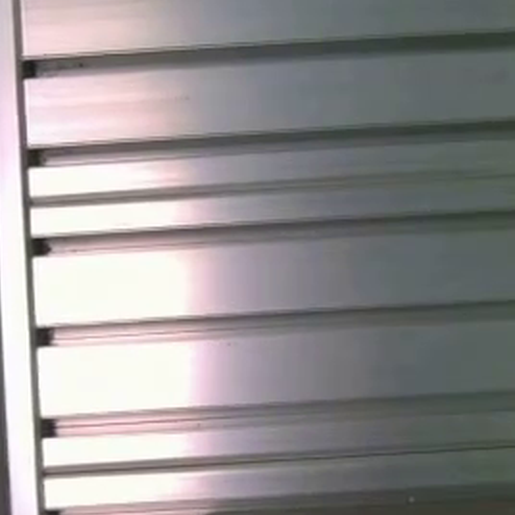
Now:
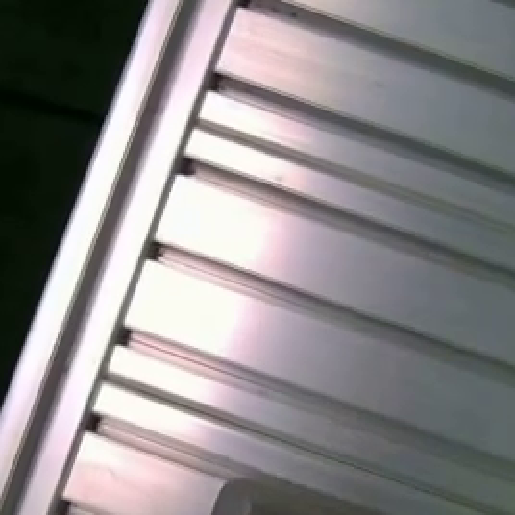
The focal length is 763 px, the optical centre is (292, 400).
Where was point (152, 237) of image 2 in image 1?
[35, 324]
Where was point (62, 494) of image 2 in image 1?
out of view
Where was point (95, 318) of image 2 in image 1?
[11, 421]
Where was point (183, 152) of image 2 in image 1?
[30, 235]
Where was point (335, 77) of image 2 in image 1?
[152, 107]
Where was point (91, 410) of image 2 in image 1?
[44, 508]
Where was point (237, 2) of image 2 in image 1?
[22, 76]
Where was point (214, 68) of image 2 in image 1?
[26, 145]
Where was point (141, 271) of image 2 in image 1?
[37, 361]
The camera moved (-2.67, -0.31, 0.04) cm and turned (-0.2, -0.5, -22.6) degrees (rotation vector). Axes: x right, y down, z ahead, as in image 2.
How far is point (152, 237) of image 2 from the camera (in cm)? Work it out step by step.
Same point in image 1: (35, 324)
Lens distortion: small
Without the rotation = (35, 324) rotated by (0.2, 0.5, 22.6) degrees = (91, 230)
Shift in x = 91 - 152 = -61 px
Pixels from centre = 91 - 292 = -201 px
Depth = (focal length * move right - pixels from centre * move ahead) / shift = (763 * (-2.67) - (-201) * 0.04) / (-61) = (-2037.21 - (-8.04)) / (-61) = -2029.17 / (-61) = 33.3 cm
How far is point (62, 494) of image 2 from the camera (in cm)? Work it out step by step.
Same point in image 1: out of view, so can't triangulate
Depth ~ 33.3 cm
